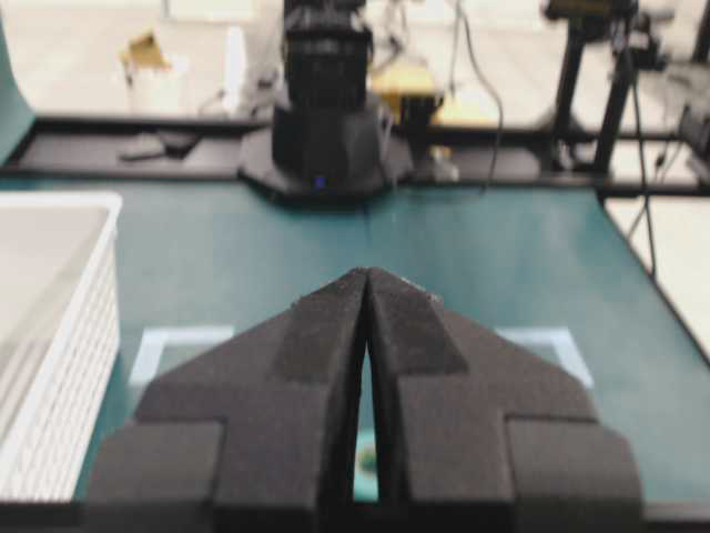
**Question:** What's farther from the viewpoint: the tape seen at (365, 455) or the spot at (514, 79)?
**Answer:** My answer is the spot at (514, 79).

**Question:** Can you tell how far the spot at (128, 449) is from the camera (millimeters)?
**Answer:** About 71 mm from the camera.

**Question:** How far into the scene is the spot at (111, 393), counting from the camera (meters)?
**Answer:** Somewhere near 0.504 m.

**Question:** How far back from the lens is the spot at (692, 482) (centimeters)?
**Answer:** The camera is 45.8 cm from the spot at (692, 482).

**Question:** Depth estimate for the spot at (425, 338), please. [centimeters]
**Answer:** The camera is 10.0 cm from the spot at (425, 338).

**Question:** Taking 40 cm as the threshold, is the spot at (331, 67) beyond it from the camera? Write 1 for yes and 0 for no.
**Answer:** 1

